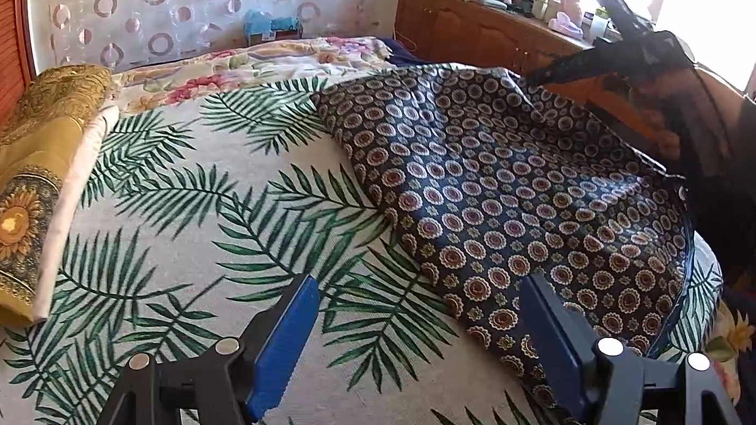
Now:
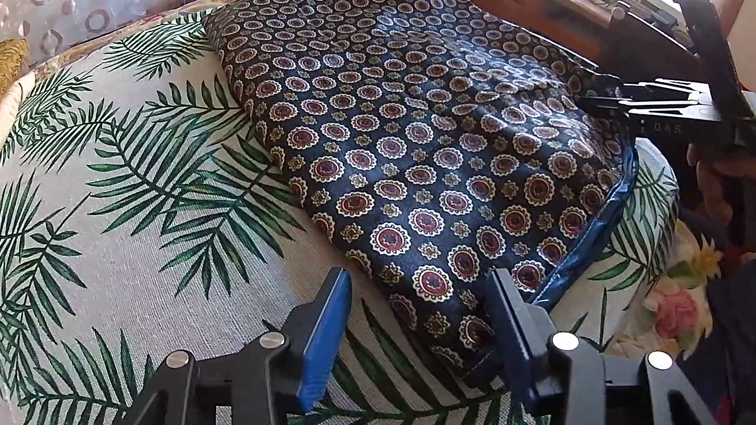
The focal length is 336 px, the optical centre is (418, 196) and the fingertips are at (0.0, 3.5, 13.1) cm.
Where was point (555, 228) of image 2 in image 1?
[640, 329]
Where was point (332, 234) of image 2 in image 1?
[489, 344]
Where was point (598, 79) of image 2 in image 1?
[667, 180]
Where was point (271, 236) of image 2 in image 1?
[431, 341]
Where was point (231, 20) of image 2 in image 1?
[350, 107]
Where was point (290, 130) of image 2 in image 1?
[440, 248]
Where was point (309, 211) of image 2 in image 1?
[463, 323]
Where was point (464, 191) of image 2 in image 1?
[576, 302]
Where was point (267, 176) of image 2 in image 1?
[418, 285]
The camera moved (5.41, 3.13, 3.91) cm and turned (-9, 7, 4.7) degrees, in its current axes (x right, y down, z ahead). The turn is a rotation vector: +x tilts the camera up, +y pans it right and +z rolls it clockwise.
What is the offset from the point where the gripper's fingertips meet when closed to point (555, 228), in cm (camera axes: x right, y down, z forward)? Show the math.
In image 1: (640, 329)
Lens distortion: too large to triangulate
Depth by eye ~ 14.3 cm
Right of the camera ~ 6.2 cm
Down from the camera ~ 1.5 cm
Offset = (right, down, depth) - fingertips = (6.2, 1.5, 14.3) - (0.0, 3.5, 13.1) = (6.2, -2.0, 1.2) cm
Would the fingertips close on that exact spot? no
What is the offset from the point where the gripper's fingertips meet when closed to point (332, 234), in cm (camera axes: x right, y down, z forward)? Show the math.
In image 1: (489, 344)
Lens distortion: too large to triangulate
Depth by eye ~ 13.1 cm
Right of the camera = (x - centre x) * depth / focal length = (332 - 418) * 13.1 / 336 = -3.4 cm
Down from the camera = (y - centre y) * depth / focal length = (234 - 196) * 13.1 / 336 = 1.5 cm
Offset = (right, down, depth) - fingertips = (-3.4, 1.5, 13.1) - (0.0, 3.5, 13.1) = (-3.4, -2.0, 0.0) cm
Would the fingertips close on that exact spot? no
